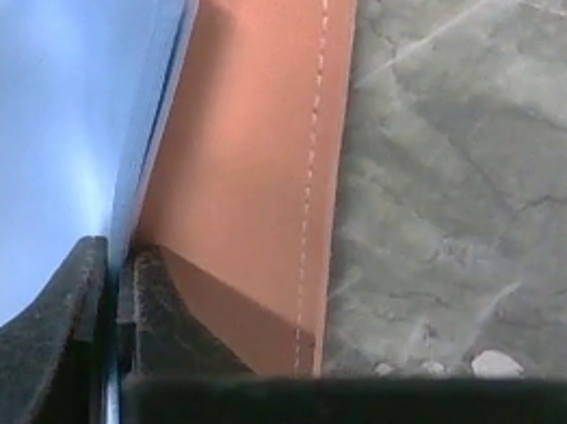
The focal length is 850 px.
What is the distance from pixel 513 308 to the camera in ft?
0.48

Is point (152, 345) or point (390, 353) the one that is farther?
point (390, 353)

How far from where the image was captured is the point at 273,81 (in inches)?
5.32

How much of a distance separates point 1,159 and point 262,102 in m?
0.05

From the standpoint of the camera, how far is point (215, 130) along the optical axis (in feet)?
0.46

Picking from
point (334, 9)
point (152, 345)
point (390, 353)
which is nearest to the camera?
point (152, 345)

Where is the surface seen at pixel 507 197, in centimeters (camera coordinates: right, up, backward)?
(3.4, 0.2, -13.9)

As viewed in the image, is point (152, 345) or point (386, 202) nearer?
point (152, 345)

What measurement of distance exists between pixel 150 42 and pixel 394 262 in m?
0.05

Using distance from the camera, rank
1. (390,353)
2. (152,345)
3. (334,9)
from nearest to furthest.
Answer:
(152,345) < (334,9) < (390,353)

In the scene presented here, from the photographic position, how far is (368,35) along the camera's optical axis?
5.23 inches

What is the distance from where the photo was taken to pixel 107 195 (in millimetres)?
142

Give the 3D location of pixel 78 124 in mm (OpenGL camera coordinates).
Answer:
(-34, 15, -139)

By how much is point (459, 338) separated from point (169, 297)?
57 mm

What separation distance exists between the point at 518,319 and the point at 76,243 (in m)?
0.07

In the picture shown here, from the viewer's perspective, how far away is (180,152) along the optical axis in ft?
0.46

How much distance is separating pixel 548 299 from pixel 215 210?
2.17 inches

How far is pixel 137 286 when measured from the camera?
0.12 m

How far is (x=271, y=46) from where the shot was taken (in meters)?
0.13

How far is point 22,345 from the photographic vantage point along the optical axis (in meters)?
0.10

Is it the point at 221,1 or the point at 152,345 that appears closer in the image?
the point at 152,345

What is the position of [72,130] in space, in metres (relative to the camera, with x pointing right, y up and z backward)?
(-0.035, 0.014, -0.140)

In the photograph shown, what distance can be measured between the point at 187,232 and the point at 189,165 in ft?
0.04
